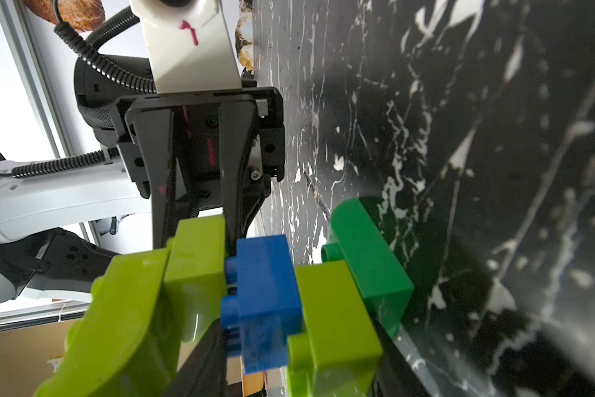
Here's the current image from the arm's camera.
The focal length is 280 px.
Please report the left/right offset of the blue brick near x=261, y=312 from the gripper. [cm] left 1.1 centimeters
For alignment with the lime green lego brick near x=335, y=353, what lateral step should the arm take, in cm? right 0.7 centimeters
